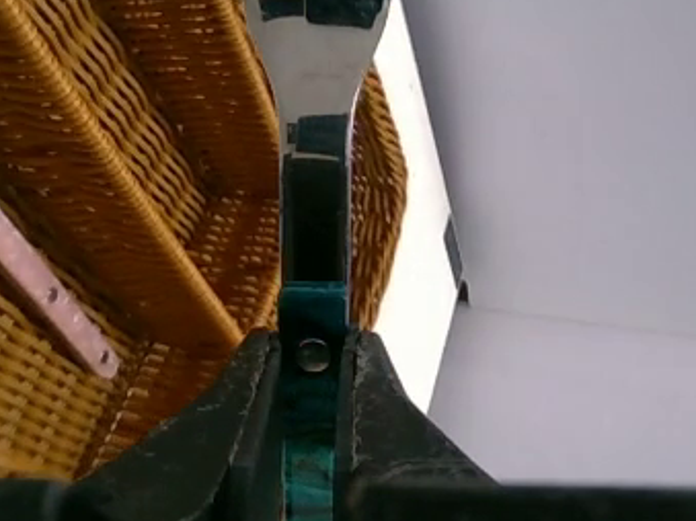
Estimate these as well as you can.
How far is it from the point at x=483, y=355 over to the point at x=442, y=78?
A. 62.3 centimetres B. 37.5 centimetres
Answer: B.
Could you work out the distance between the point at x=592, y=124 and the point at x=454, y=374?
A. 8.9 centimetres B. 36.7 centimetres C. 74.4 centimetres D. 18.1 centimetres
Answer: B.
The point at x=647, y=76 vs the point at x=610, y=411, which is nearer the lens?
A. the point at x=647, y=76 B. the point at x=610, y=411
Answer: A.
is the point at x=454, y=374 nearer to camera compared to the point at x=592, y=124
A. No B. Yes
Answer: A.
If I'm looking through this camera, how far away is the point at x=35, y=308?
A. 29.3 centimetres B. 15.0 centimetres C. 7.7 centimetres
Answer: A.
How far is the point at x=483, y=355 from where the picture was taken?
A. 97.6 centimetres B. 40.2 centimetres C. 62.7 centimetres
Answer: A.
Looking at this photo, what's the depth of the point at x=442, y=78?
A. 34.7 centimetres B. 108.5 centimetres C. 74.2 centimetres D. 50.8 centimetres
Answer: C.
